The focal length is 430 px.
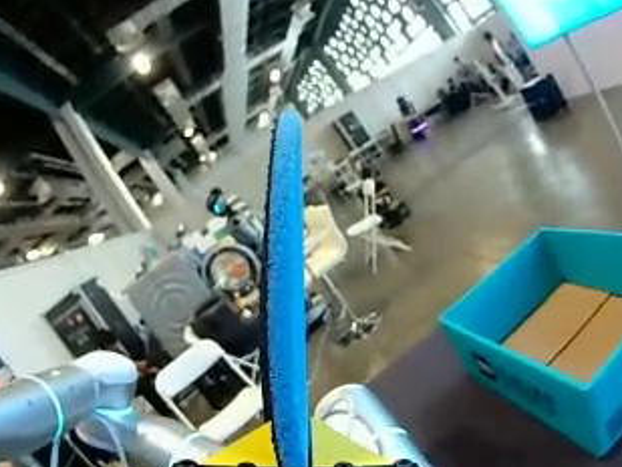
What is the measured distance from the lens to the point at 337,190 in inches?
274.28

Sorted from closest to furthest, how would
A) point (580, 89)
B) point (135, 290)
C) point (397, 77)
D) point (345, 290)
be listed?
1. point (135, 290)
2. point (345, 290)
3. point (580, 89)
4. point (397, 77)

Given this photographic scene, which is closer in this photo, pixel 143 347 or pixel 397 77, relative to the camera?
pixel 143 347

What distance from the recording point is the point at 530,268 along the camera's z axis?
76.3cm

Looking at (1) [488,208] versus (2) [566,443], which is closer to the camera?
(2) [566,443]

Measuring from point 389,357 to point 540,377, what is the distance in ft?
7.19

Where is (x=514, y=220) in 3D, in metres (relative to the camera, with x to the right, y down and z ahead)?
(1.643, -0.128, 3.159)

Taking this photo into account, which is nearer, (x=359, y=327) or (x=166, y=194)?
(x=359, y=327)

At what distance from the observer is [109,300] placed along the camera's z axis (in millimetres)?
4802

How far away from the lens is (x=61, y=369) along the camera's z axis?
1.740 feet

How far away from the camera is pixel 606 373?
0.38m

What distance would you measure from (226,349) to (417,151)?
17.154ft

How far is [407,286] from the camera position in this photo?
3394mm

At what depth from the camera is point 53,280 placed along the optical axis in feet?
16.15

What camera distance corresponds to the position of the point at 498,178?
4.29m

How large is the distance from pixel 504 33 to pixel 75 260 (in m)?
7.40

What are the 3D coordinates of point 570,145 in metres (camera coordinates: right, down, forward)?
(2.657, -0.942, 3.710)

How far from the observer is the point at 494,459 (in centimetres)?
52.4

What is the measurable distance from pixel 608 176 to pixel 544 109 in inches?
108.96

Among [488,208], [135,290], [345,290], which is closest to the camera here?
[135,290]

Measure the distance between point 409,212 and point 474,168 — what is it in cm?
104.0

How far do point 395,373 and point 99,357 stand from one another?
62.7cm

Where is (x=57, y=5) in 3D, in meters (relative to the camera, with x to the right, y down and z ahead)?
(-3.370, -3.184, 4.387)
